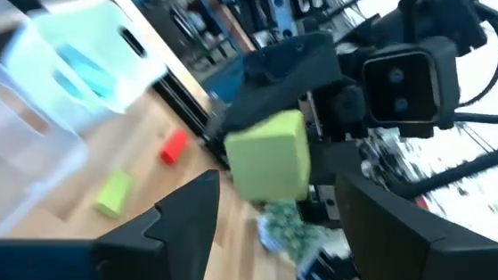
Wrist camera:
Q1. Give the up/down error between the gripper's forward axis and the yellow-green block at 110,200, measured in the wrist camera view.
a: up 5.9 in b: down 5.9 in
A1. b: down 5.9 in

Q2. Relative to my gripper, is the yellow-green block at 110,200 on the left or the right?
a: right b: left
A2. b: left

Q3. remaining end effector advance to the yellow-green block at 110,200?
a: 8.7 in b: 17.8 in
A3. a: 8.7 in

